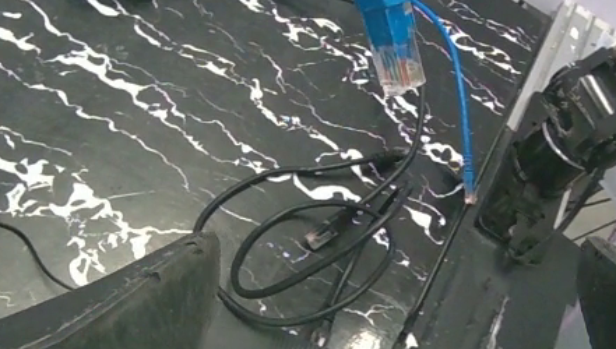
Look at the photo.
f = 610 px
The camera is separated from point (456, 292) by 48 cm.
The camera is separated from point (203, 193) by 46 cm.
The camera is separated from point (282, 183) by 49 cm.
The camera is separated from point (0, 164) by 43 cm.
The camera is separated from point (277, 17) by 57 cm.
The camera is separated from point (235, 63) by 53 cm.
